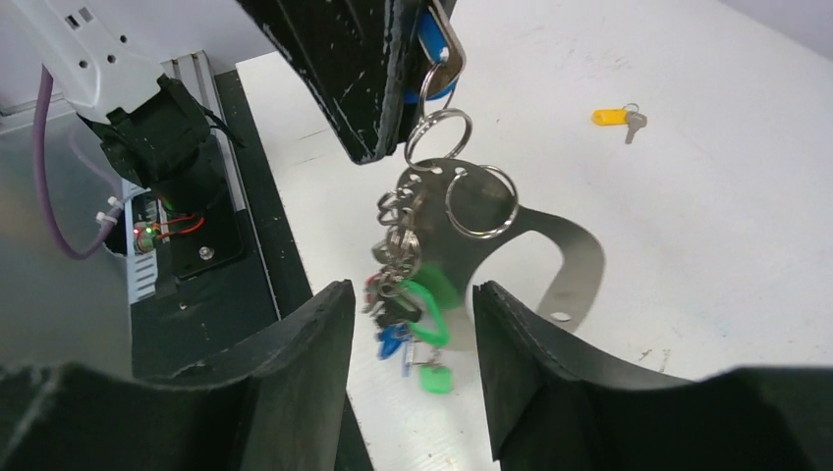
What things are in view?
A white table, a small key with a yellow tag, a bunch of metal rings with green and blue pieces, a flat grey piece with a large hole, black gripper fingers and a robot arm base with cables.

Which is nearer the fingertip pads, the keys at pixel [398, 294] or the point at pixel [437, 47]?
The keys.

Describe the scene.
A black gripper is over a white tabletop, with a cluster of metal rings, a flat grey piece and green and blue items hanging in front of it. A small key with a yellow tag lies farther back on the table. On the left, part of a white and black robot arm is mounted beside the table, with a purple cable and some small wires nearby.

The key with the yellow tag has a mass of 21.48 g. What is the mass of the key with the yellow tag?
The key with the yellow tag has a mass of 21.48 g.

